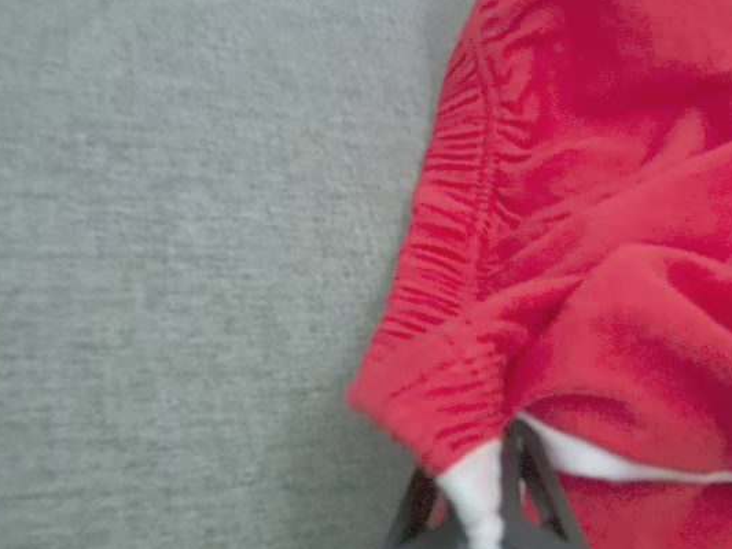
Query: What distance is the garment at column 685, row 221 from the camera at? Answer in a sentence.
Result: It's about 150 millimetres away.
Query: How far off is the surface at column 547, row 262 from whoever took this picture? Tell me briefly.
Result: 141 millimetres from the camera.
Query: What margin of depth does the surface at column 335, row 295 have over the surface at column 327, row 503? Tell me briefly.
Result: 21 millimetres, approximately.
Query: Is the surface at column 63, row 155 set back farther from the camera than the surface at column 532, row 140? Write 1 for yes and 0 for no.
Result: 0
